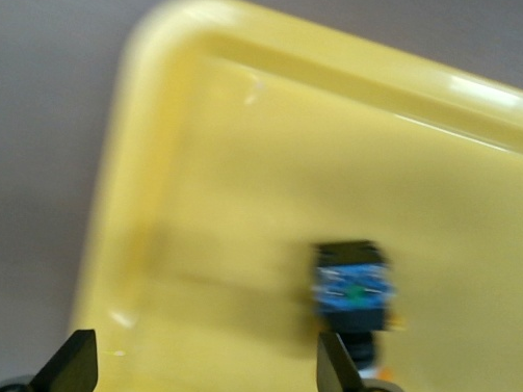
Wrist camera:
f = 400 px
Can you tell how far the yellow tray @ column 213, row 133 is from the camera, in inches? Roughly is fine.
8 in

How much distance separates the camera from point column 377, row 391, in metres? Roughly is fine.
0.11 m

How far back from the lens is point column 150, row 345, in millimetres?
243 mm

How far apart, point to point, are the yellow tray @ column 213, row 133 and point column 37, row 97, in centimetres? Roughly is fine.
9 cm

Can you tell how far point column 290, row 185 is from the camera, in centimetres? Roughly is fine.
21 cm

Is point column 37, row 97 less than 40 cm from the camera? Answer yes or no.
Yes

